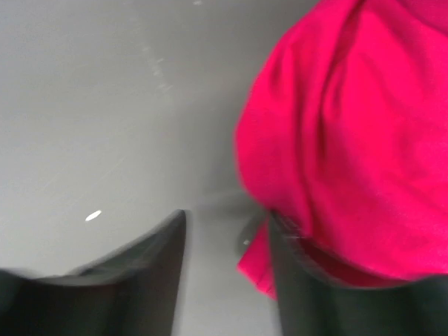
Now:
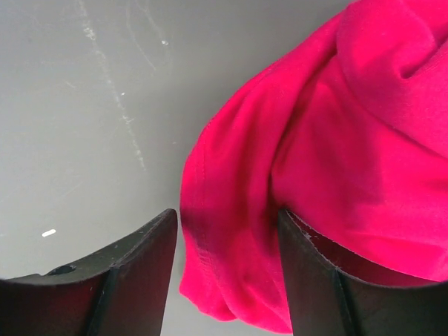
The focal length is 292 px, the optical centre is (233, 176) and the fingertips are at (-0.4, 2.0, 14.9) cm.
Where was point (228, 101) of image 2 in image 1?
[268, 60]
